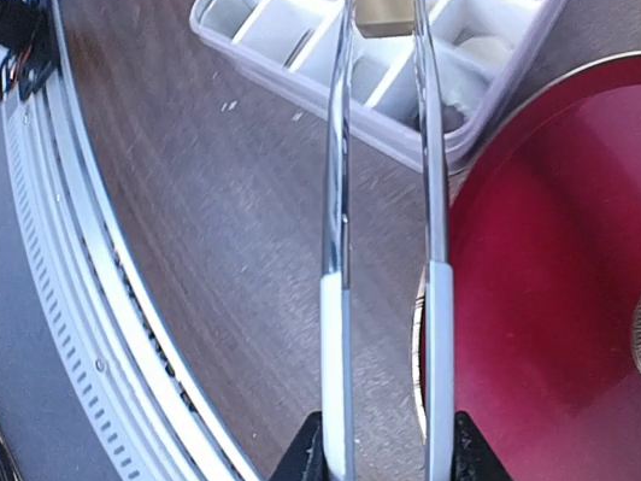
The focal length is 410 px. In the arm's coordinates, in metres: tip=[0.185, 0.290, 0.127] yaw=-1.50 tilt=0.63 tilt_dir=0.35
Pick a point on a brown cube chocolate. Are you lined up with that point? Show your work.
Brown cube chocolate: pixel (386, 1)
Where the gripper would land if it went straight down: (389, 429)
Error right in the image: about 0.001 m
Error up in the image: about 0.125 m
Image right, in the arm's axes = (cos(yaw), sin(yaw)) = (cos(-1.50), sin(-1.50)) = (0.071, -0.997)
Image up, in the arm's axes = (-sin(yaw), cos(yaw)) = (0.997, 0.071)
Move = error right * image right + error up * image up = 0.001 * (0.071, -0.997) + 0.125 * (0.997, 0.071) = (0.125, 0.008) m
Target = tip + move = (0.185, 0.290) + (0.125, 0.008) = (0.310, 0.298) m
Distance to move = sqrt(0.125^2 + 0.008^2) = 0.125 m
Lined up (within 0.02 m)? 0.125 >= 0.02, so no
